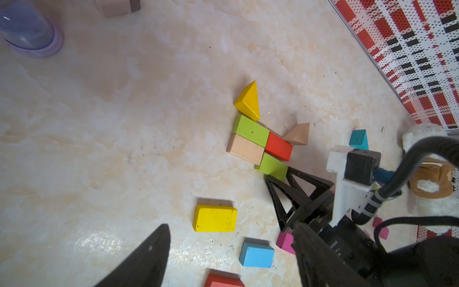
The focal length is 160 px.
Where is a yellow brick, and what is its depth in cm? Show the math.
Pixel: (214, 218)
Edge pixels: (194, 217), (236, 220)
Size in pixels = √((236 - 194)² + (220 - 217)²) = 42 px
Actual size ≈ 6.2 cm
Distance = focal length · actual size / size in pixels = 160 · 6.2 / 42 = 23.6 cm
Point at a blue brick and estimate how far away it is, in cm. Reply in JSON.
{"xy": [257, 254], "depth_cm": 25.9}
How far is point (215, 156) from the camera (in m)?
0.25
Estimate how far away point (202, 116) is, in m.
0.24
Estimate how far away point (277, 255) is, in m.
0.30
